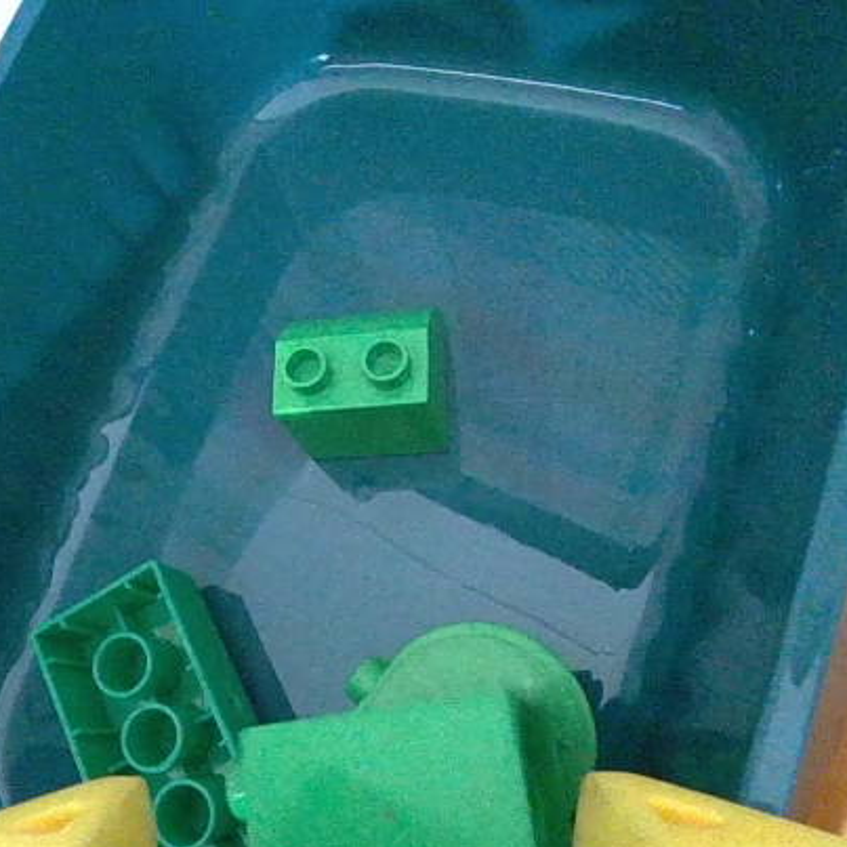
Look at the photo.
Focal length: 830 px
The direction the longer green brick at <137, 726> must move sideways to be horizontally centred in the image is right.
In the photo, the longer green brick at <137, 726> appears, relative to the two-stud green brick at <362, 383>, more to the left.
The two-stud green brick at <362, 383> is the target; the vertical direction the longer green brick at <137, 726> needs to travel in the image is up.
